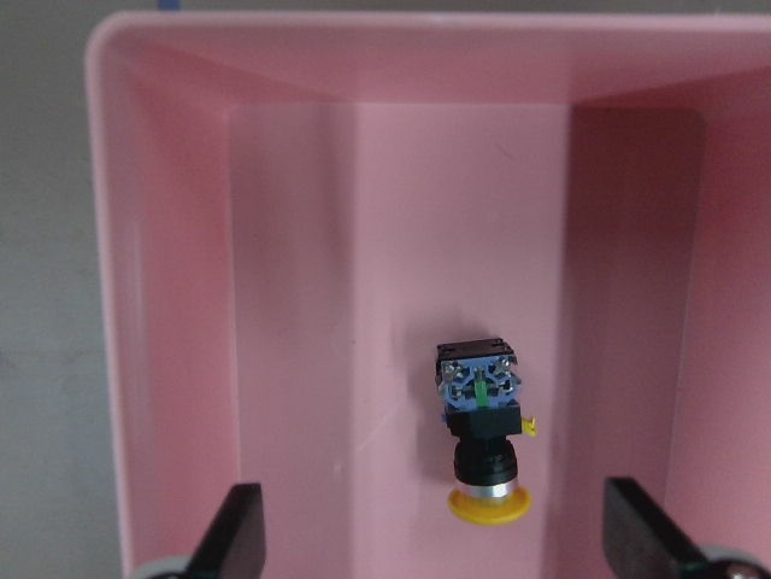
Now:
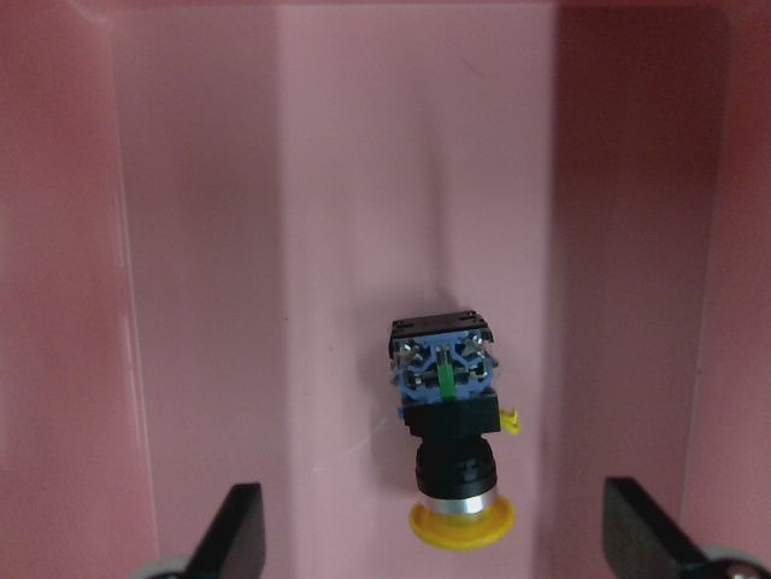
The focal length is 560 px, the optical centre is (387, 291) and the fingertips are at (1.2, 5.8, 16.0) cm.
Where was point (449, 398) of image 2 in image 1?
[483, 407]
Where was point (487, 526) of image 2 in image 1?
[510, 507]
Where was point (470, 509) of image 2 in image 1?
[496, 494]
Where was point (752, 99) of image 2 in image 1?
[721, 179]
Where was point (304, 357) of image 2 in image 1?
[366, 372]
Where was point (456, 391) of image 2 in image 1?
[488, 402]
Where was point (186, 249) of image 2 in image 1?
[278, 286]
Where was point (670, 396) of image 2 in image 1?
[656, 408]
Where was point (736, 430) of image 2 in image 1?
[708, 436]
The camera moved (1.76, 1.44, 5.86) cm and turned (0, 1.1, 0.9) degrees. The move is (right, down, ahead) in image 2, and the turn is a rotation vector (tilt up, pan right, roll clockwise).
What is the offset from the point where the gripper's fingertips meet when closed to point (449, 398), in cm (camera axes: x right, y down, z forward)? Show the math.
Match in image 1: (483, 407)
Lens distortion: small
Corrected for the turn = (483, 407) rotated by (0, -1.1, -0.9) degrees = (474, 405)
Shift in x = 474 - 449 = 25 px
Pixels from centre = 474 - 387 = 87 px
Depth = (focal length · move right - pixels from centre · move ahead) / shift = (560 · 1.76 - 87 · 5.86) / 25 = (985.6 - 509.82) / 25 = 475.78 / 25 = 19.0 cm
Right of the camera = (x - centre x) · depth / focal length = (449 - 387) · 19.0 / 560 = 2.1 cm
Down from the camera = (y - centre y) · depth / focal length = (398 - 291) · 19.0 / 560 = 3.6 cm
From the fingertips = (right, down, depth) - fingertips = (2.1, 3.6, 19.0) - (1.2, 5.8, 16.0) = (0.9, -2.2, 3.0) cm
Would closing now pinch that exact spot? no
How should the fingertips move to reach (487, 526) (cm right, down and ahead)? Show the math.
Match in image 1: (510, 507)
Lens distortion: small
Corrected for the turn = (510, 507) rotated by (0, -1.1, -0.9) degrees = (502, 504)
Shift in y = 504 - 526 = -22 px
Pixels from centre = 504 - 291 = 213 px
Depth = (focal length · move down - pixels from centre · move ahead) / shift = (560 · 1.44 - 213 · 5.86) / (-22) = (806.4 - 1248.18) / (-22) = -441.78 / (-22) = 20.1 cm
Right of the camera = (x - centre x) · depth / focal length = (487 - 387) · 20.1 / 560 = 3.6 cm
Down from the camera = (y - centre y) · depth / focal length = (526 - 291) · 20.1 / 560 = 8.4 cm
From the fingertips = (right, down, depth) - fingertips = (3.6, 8.4, 20.1) - (1.2, 5.8, 16.0) = (2.4, 2.6, 4.1) cm
Would closing now pinch that exact spot? no
